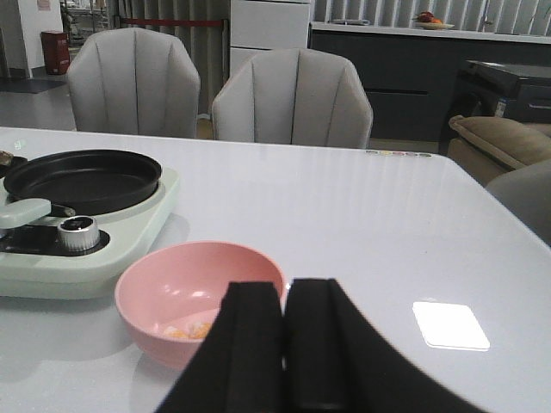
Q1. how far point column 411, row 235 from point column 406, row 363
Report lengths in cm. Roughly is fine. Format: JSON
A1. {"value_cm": 51}

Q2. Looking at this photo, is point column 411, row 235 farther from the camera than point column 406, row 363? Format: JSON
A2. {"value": true}

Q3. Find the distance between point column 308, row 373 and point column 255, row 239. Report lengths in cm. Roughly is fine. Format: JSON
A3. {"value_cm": 45}

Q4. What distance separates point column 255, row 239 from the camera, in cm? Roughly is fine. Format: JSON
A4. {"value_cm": 53}

